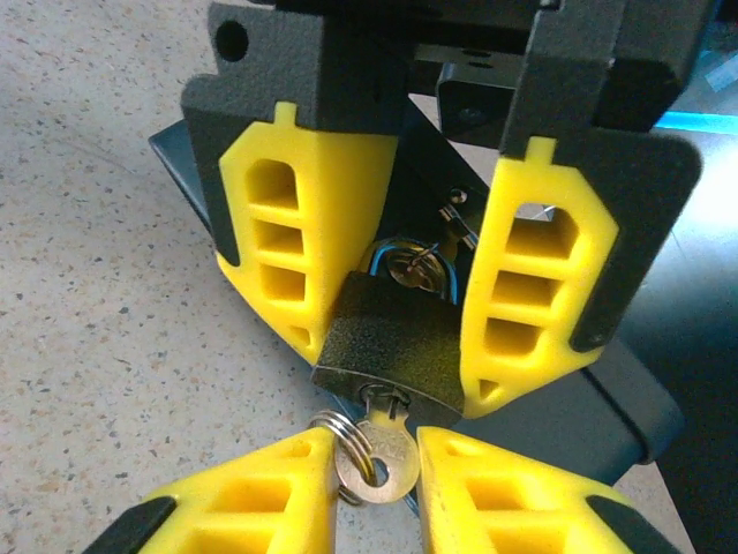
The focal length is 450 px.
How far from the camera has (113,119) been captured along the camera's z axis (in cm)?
25.2

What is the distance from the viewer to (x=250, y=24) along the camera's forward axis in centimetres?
6.7

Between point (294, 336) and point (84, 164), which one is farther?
point (84, 164)

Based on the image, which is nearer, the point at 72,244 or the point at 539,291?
the point at 539,291

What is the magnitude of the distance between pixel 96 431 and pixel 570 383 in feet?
0.598

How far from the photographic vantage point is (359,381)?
3.55 inches

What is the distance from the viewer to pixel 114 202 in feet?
0.761

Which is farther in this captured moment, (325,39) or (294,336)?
(294,336)

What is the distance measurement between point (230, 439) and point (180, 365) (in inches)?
1.69

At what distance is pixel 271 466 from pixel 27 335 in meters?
0.168

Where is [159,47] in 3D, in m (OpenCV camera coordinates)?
(-0.140, -0.155, 0.296)

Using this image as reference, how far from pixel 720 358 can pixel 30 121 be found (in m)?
0.601

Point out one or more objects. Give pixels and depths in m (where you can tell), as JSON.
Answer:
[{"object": "ring", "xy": [362, 443]}, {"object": "padlock", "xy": [386, 336], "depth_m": 0.092}, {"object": "key", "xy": [389, 463], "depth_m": 0.087}]

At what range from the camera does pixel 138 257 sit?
22.7 centimetres

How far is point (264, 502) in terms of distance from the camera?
0.073 m

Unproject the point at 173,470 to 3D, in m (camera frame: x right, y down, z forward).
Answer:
(-0.086, 0.083, 0.196)

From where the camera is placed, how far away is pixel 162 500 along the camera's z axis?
2.49 inches

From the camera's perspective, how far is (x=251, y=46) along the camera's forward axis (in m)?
0.068
